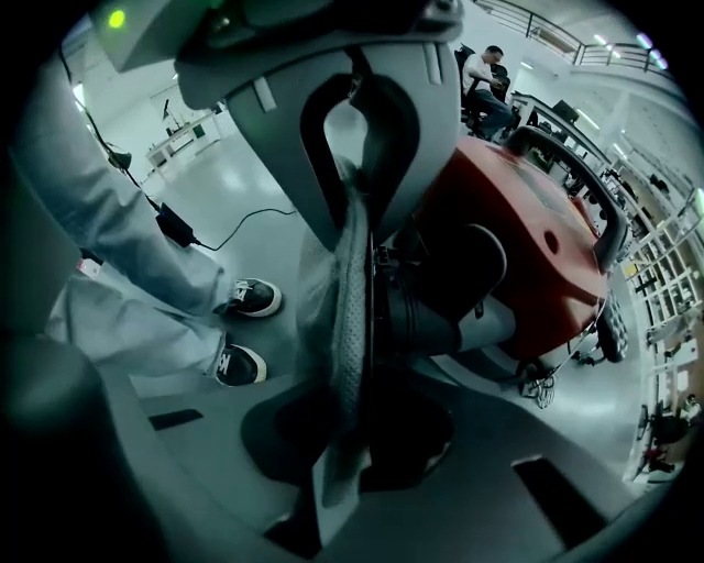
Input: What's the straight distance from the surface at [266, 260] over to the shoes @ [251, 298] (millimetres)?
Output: About 163 millimetres apart.
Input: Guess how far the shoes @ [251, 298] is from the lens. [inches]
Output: It's roughly 16.7 inches from the lens.
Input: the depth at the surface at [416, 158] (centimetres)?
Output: It's roughly 5.4 centimetres from the lens.
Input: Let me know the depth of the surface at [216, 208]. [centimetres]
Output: The camera is 65.0 centimetres from the surface at [216, 208].
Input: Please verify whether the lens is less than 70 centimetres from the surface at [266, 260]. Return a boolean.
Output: true
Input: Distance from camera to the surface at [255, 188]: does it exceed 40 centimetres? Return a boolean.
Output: true
